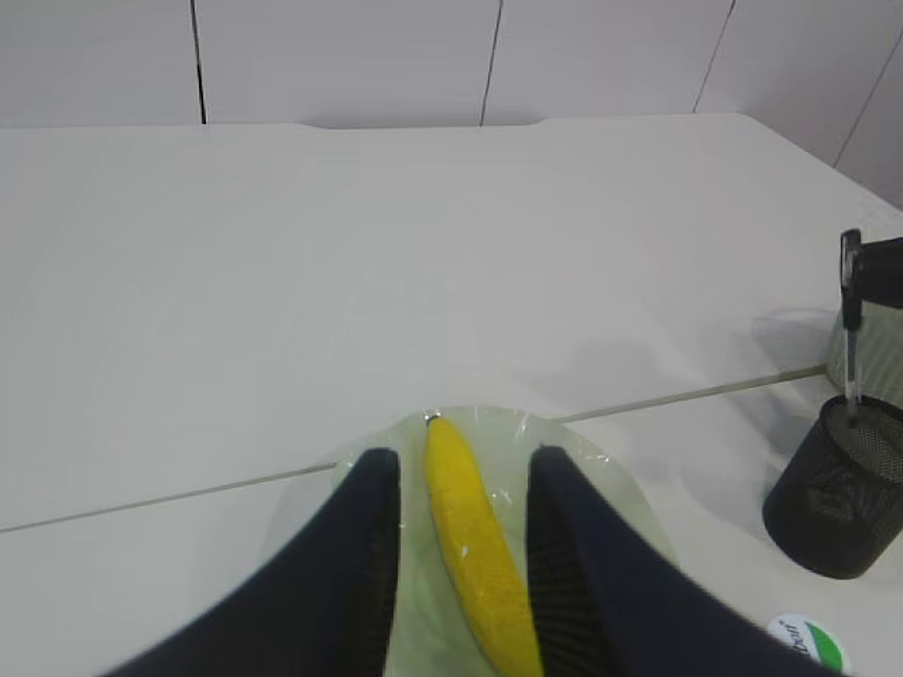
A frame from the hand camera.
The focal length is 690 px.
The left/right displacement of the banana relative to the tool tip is one centimetre to the right.
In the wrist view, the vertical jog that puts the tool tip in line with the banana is twenty-two centimetres down.
